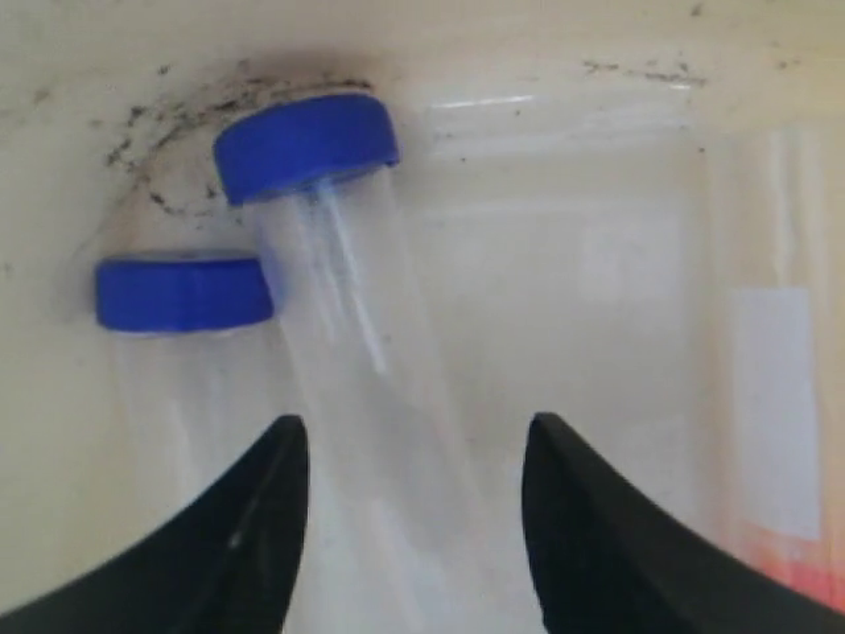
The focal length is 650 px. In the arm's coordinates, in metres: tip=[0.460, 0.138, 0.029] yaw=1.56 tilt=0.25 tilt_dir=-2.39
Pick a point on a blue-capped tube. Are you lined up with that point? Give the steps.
Blue-capped tube: at (346, 317)
Spot straight below the gripper: (440, 397)
Gap right in the picture ≈ -0.022 m
Gap up in the picture ≈ 0.019 m
Picture right, in the arm's axes = (cos(yaw), sin(yaw)) = (cos(1.56), sin(1.56)) = (0.011, 1.000)
Picture up, in the arm's axes = (-sin(yaw), cos(yaw)) = (-1.000, 0.011)
Move = gap right * picture right + gap up * picture up = -0.022 * (0.011, 1.000) + 0.019 * (-1.000, 0.011) = (-0.019, -0.022) m
New position = tip + move = (0.460, 0.138) + (-0.019, -0.022) = (0.441, 0.116) m
Distance to move = sqrt((-0.019)^2 + (-0.022)^2) = 0.029 m
Lined up (within 0.02 m)? 0.029 >= 0.02, so no
